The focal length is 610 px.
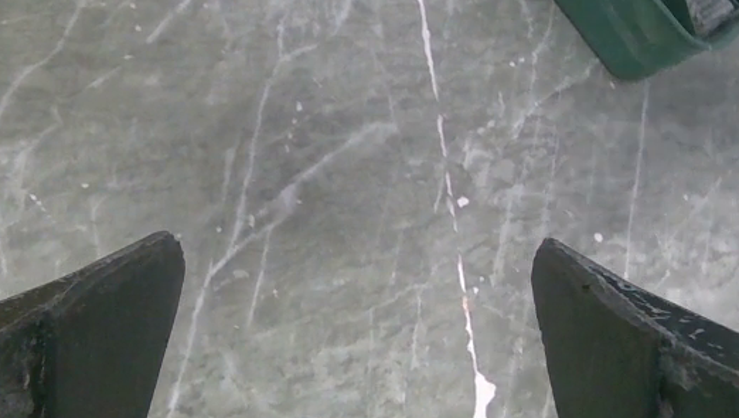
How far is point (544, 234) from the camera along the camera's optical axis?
17.22 inches

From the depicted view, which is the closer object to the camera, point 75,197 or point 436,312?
point 75,197

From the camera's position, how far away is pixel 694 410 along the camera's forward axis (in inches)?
2.91

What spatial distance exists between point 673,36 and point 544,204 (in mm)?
149

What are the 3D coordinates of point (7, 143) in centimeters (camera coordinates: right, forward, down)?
(-20.1, 33.9, -3.6)

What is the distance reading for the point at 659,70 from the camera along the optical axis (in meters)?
0.46

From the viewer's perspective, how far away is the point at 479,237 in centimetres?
42.0

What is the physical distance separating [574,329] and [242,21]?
1.119 ft

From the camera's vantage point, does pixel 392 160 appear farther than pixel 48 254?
Yes

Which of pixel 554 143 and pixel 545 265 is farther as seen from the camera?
pixel 554 143

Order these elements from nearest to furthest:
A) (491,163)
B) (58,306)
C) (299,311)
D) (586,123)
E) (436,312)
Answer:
(58,306), (299,311), (436,312), (491,163), (586,123)

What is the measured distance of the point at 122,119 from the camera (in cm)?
36.2

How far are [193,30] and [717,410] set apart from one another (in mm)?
379

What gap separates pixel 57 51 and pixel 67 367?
31.8 centimetres

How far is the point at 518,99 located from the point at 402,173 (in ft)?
0.38

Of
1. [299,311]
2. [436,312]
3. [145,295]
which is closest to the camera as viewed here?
[145,295]

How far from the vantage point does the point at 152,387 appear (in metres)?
0.13

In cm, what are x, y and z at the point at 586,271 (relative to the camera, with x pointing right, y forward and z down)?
(4.1, 11.5, 1.2)

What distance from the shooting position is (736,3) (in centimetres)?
48.8

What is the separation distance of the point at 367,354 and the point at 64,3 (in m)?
0.28

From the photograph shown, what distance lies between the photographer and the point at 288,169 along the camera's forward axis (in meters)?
0.39

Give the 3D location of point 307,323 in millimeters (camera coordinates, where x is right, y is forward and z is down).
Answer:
(-36, 371, 68)

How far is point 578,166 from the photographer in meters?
0.46
